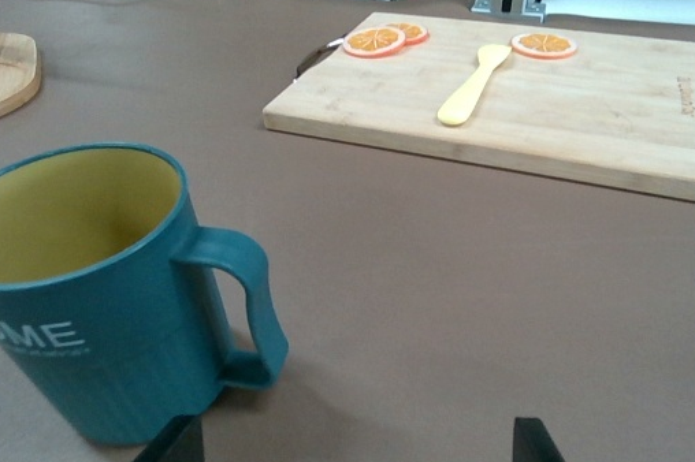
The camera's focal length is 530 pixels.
In gripper-forward terms, how far away is the dark teal cup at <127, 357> from the tips? A rough figure will do.
Answer:
22 millimetres.
In gripper-forward terms, how far away is the bamboo cutting board at <625, 115> from the tips? A rough figure will do.
Answer:
231 millimetres.
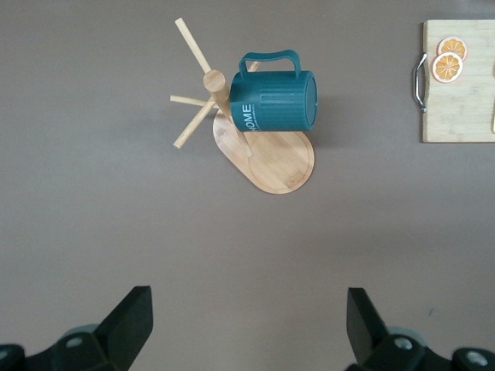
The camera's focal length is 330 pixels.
In gripper-forward terms, how far away is the dark teal cup from the tips? A rough figure will do.
Answer:
248 millimetres.
